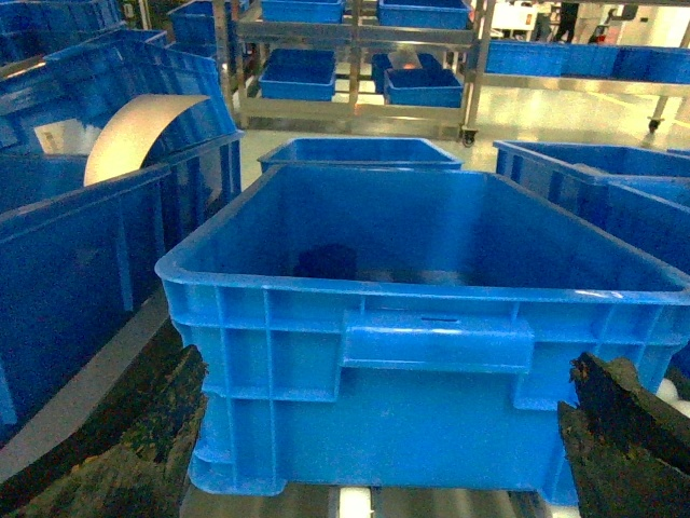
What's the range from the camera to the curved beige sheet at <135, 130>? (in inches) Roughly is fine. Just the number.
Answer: 22
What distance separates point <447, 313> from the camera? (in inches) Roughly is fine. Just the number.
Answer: 9
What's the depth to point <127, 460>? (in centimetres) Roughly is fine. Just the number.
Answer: 7
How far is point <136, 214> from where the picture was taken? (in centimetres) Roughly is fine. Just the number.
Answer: 52
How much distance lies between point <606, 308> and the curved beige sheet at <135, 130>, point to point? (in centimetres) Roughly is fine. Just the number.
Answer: 56
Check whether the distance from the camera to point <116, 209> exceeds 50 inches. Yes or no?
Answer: No
